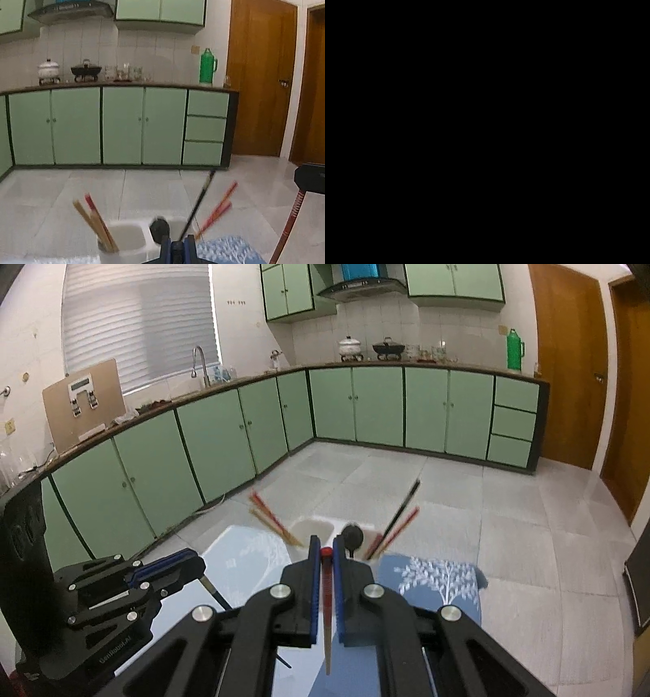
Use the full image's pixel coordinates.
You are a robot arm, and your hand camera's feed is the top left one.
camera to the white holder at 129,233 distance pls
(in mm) approximately 339 millimeters
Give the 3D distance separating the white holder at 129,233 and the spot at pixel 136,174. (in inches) approximately 68.7 inches
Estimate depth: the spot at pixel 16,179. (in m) approximately 1.846 meters
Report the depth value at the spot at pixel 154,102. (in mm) approximately 2026 millimeters
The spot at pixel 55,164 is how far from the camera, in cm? approximately 208.9 centimeters
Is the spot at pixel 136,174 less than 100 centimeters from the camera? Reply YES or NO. NO
